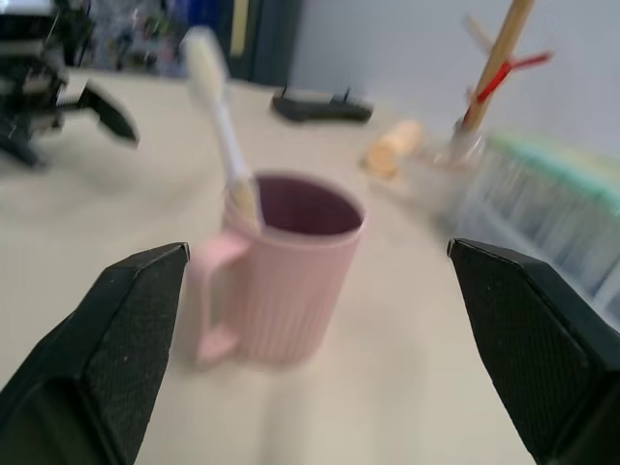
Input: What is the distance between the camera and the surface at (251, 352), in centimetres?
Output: About 22.6 cm from the camera.
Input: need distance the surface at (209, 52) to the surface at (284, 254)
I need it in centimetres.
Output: I get 14.9 cm.
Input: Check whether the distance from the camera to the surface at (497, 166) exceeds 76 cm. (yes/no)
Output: No
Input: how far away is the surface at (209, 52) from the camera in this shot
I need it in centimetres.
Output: Looks like 24.5 cm.
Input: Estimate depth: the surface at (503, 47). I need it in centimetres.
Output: It's 53.8 cm away.
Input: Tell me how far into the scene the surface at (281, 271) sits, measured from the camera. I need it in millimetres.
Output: Maybe 187 mm.
